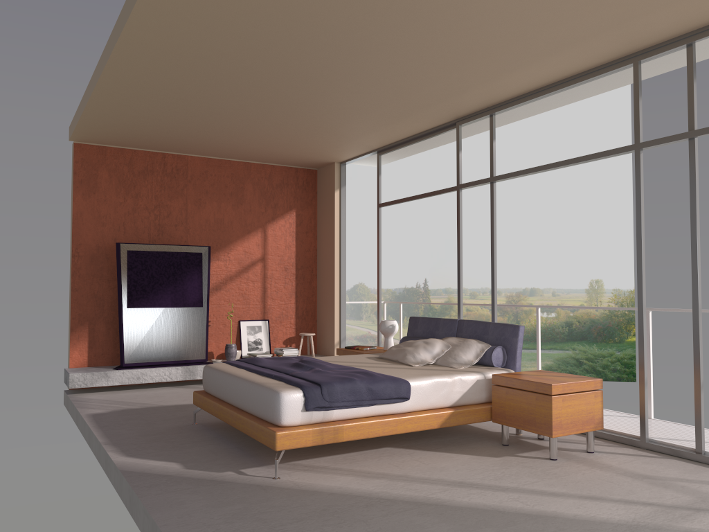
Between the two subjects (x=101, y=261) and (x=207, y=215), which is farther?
(x=207, y=215)

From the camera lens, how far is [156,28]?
177 inches

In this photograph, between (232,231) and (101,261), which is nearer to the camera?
(101,261)

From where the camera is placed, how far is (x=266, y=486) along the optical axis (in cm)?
390

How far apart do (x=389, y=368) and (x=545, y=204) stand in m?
21.4

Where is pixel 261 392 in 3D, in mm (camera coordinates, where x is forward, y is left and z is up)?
(4413, 669, -908)

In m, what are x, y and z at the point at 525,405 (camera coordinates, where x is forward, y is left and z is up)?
(4.67, -1.30, -1.06)

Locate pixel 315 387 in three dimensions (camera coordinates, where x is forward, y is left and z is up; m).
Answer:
(4.31, 0.27, -0.85)

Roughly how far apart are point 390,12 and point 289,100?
7.09ft

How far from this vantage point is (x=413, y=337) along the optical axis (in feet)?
21.4

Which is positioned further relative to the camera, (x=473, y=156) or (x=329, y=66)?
(x=473, y=156)

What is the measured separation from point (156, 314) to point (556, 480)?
18.1ft

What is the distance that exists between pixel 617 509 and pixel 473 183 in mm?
3857

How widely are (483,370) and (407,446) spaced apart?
92 cm

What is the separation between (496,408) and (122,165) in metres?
5.86

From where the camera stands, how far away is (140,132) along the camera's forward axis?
7.44 metres

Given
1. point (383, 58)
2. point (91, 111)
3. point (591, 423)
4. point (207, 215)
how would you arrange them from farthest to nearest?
point (207, 215)
point (91, 111)
point (383, 58)
point (591, 423)

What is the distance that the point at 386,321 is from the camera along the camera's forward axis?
6.99 meters

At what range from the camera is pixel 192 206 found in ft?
28.2

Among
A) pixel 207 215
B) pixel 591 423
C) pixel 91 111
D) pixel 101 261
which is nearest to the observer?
pixel 591 423

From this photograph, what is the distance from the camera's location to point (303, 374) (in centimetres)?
472

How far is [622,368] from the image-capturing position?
956 inches

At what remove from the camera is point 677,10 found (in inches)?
166
